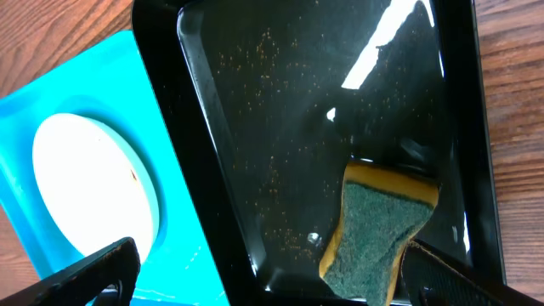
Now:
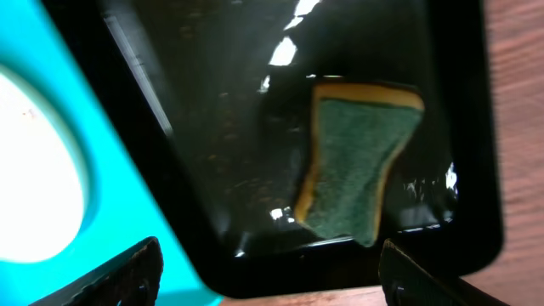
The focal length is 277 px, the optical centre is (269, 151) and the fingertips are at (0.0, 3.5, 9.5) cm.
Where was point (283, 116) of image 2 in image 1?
[319, 182]
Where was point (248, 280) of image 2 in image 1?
out of view
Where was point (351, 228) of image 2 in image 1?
[365, 292]
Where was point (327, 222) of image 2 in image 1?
[343, 283]
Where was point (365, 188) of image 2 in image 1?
[379, 261]
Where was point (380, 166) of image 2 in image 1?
[395, 245]
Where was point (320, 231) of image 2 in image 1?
[335, 289]
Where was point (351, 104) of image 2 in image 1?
[371, 191]
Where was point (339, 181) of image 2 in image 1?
[356, 251]
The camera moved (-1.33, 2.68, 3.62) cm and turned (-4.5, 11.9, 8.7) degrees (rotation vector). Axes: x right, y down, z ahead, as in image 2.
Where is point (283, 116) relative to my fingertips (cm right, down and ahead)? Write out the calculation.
Same point in image 1: (319, 182)
Lens distortion: small
Without the rotation = (319, 182) rotated by (4.5, -11.9, -8.7) degrees = (263, 156)
Disparity in y = 156 - 116 = 40 px
Pixels from centre = 156 - 151 = 5 px
Depth = (focal length · move down - pixels from centre · move ahead) / disparity = (277 · 2.68 - 5 · 3.62) / 40 = (742.36 - 18.1) / 40 = 724.26 / 40 = 18.1 cm
Right of the camera = (x - centre x) · depth / focal length = (283 - 269) · 18.1 / 277 = 0.9 cm
Down from the camera = (y - centre y) · depth / focal length = (116 - 151) · 18.1 / 277 = -2.3 cm
Offset = (right, down, depth) - fingertips = (0.9, -2.3, 18.1) - (0.0, 3.5, 9.5) = (0.9, -5.8, 8.6) cm
Between the fingers? no
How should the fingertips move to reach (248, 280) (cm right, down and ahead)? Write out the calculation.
Same point in image 1: out of view, so can't triangulate
Estimated depth ≈ 20.6 cm
Right of the camera = (x - centre x) · depth / focal length = (248 - 269) · 20.6 / 277 = -1.6 cm
Down from the camera = (y - centre y) · depth / focal length = (280 - 151) · 20.6 / 277 = 9.6 cm
Offset = (right, down, depth) - fingertips = (-1.6, 9.6, 20.6) - (0.0, 3.5, 9.5) = (-1.6, 6.1, 11.1) cm
Between the fingers? no
